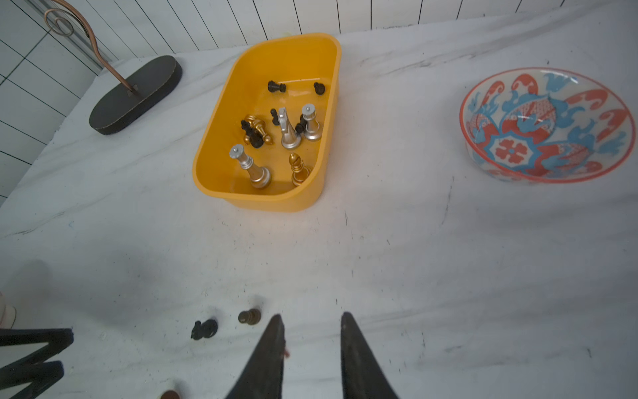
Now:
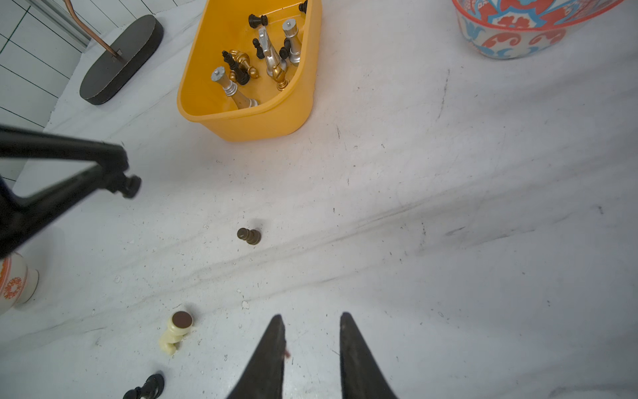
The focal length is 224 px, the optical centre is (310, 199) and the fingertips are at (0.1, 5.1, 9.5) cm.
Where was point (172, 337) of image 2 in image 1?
out of view
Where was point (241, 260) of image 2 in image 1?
[237, 339]
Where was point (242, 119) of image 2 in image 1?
[255, 202]
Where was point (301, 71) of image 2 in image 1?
[318, 170]
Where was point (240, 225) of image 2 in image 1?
[241, 300]
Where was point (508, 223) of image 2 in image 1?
[504, 349]
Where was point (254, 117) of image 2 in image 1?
[267, 202]
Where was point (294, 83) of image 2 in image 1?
[309, 182]
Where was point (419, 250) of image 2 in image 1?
[418, 362]
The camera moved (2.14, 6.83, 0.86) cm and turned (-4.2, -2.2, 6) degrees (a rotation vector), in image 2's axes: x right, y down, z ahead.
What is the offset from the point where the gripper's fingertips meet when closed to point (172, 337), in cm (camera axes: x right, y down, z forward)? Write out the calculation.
Same point in image 1: out of view, so can't triangulate
Estimated depth ≈ 22.7 cm
Right of the camera ≈ -14.0 cm
Down from the camera ≈ 13.2 cm
Offset = (right, down, depth) - fingertips = (-14.0, 13.2, 22.7) - (0.1, 5.1, 9.5) = (-14.1, 8.1, 13.2) cm
Between the fingers? no
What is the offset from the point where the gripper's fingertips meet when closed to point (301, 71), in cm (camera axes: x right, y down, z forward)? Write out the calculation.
Same point in image 1: (318, 170)
Lens distortion: small, but non-square pixels can throw off triangulation
Estimated depth ≈ 21.7 cm
Right of the camera ≈ -0.8 cm
Down from the camera ≈ -11.5 cm
Offset = (right, down, depth) - fingertips = (-0.8, -11.5, 21.7) - (0.1, 5.1, 9.5) = (-0.9, -16.6, 12.2) cm
Between the fingers? no
